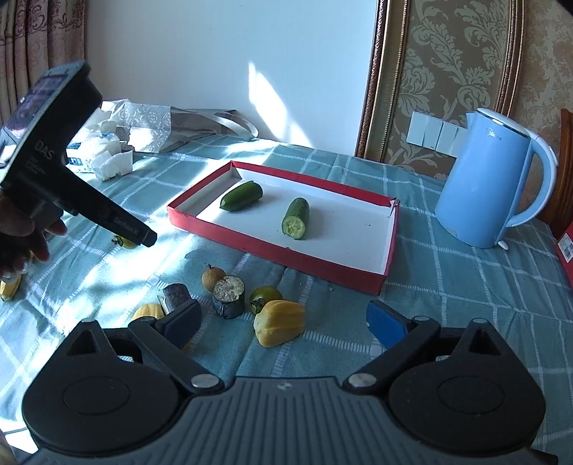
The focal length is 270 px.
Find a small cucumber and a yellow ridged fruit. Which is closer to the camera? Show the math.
Small cucumber: pixel (295, 220), depth: about 36.1 cm
Yellow ridged fruit: pixel (279, 322), depth: about 23.8 cm
Comparison: 23.8 < 36.1
Closer: yellow ridged fruit
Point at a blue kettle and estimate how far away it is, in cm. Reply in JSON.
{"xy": [482, 191], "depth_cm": 35.2}
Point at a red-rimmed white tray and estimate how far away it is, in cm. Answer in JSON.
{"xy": [347, 246], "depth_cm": 36.7}
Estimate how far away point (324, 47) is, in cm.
61.1
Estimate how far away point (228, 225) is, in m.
0.387
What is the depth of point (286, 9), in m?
0.561
